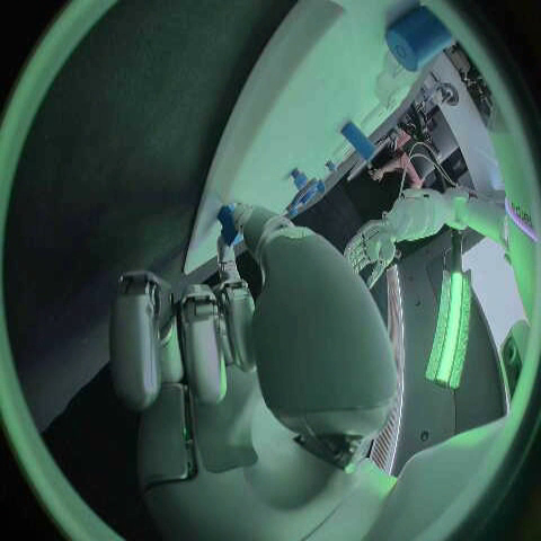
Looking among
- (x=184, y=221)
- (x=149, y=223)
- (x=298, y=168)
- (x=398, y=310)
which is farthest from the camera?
(x=398, y=310)

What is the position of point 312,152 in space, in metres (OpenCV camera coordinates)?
(0.046, -0.094, 0.131)

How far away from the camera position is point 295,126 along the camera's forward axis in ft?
0.246

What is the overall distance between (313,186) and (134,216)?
271 mm

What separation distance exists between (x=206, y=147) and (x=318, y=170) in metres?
0.232

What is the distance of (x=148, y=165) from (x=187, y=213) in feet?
0.165

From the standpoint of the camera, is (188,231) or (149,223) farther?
(188,231)

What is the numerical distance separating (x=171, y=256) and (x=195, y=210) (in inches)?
1.81

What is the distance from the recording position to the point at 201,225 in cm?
11.6

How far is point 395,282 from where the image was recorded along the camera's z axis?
230.1 centimetres

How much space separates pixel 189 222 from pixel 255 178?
0.188 feet

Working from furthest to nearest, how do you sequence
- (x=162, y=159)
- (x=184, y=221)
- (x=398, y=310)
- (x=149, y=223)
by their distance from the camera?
(x=398, y=310) > (x=184, y=221) > (x=149, y=223) > (x=162, y=159)

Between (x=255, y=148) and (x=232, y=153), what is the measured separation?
13 millimetres

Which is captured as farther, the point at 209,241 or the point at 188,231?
the point at 209,241

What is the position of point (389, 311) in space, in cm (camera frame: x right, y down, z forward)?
(195.4, 53.1, 191.2)

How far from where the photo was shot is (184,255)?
142 mm

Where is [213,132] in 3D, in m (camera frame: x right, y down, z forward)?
(-0.027, -0.056, 0.063)

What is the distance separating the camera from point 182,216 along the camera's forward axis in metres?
0.096

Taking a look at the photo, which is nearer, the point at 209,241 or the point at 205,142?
the point at 205,142

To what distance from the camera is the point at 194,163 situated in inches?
2.78

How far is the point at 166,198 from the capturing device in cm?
7.3

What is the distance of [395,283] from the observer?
2.278 m

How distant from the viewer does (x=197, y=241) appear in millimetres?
134
